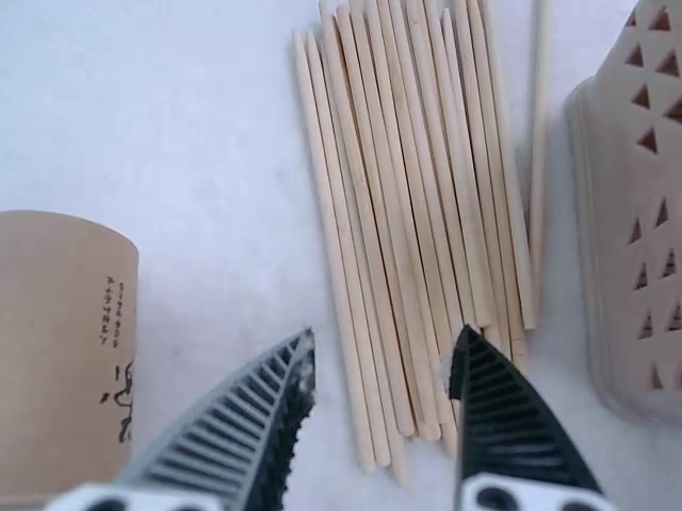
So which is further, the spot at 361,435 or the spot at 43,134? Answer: The spot at 43,134 sits farther back.
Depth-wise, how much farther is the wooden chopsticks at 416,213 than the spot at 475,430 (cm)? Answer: The gap is 10.4 centimetres.
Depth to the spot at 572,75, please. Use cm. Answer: Somewhere near 20.9 centimetres.
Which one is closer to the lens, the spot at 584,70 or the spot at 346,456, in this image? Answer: The spot at 346,456, it seems.
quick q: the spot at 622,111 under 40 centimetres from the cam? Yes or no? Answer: yes
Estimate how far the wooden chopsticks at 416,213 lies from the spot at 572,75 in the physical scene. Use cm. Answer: 9.4 centimetres or so.
